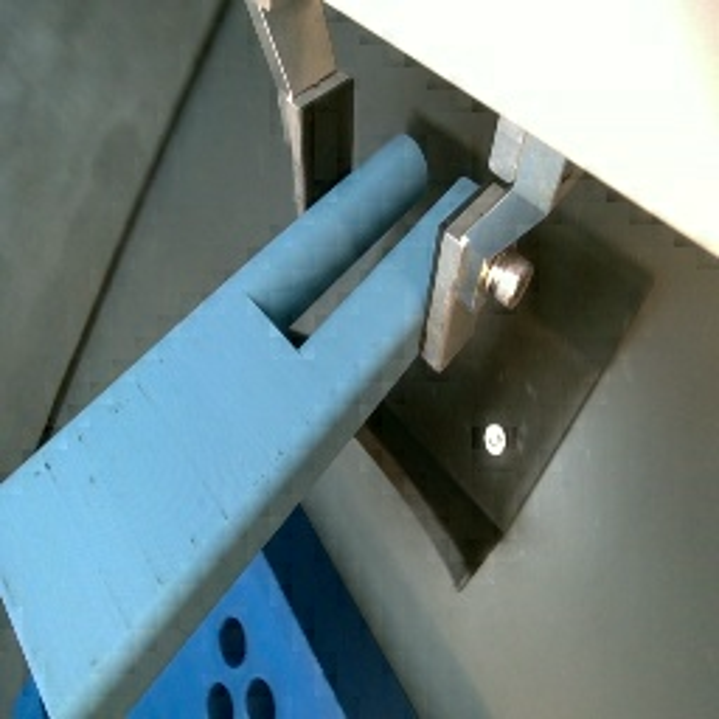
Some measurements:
Prompt: Which is the more distant of the spot at pixel (82,565) and the spot at pixel (523,664)?
a: the spot at pixel (82,565)
b: the spot at pixel (523,664)
Response: b

Prompt: Judge whether the spot at pixel (307,473) lies more than 50mm away from the camera.
a: No
b: Yes
Response: b

Prompt: what depth is the spot at pixel (158,287) at
a: 90mm
b: 345mm
c: 676mm
d: 176mm
Response: b

